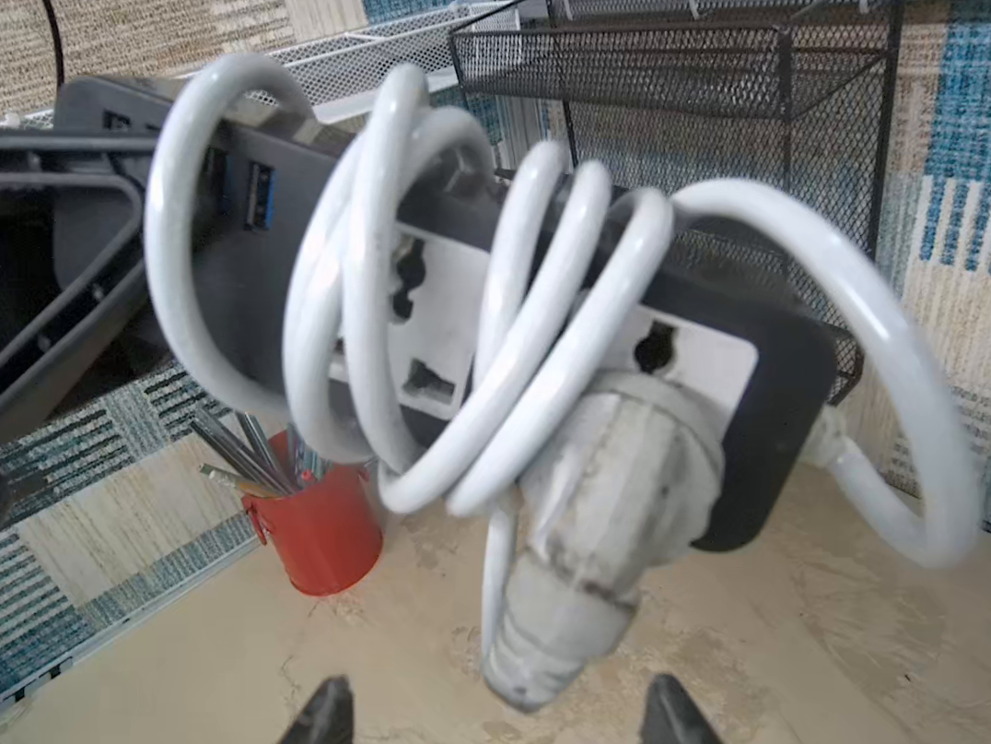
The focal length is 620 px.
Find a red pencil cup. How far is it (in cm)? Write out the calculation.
Pixel: (322, 529)
Opposite edges: (275, 549), (373, 517)
Span in pixels = sqrt((373 - 275)**2 + (549 - 517)**2) = 103 px
Actual span ~ 8.7 cm
Distance = focal length * actual span / span in pixels = 620 * 8.7 / 103 = 52.4 cm
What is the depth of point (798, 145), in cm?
49.6
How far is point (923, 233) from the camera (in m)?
0.46
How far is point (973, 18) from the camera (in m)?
0.39
